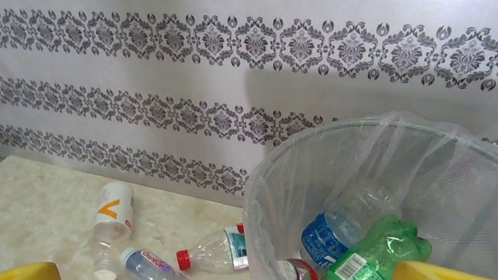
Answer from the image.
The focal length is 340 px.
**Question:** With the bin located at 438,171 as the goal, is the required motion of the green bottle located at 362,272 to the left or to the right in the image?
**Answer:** right

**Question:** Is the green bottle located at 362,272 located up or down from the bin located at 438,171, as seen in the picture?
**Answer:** down

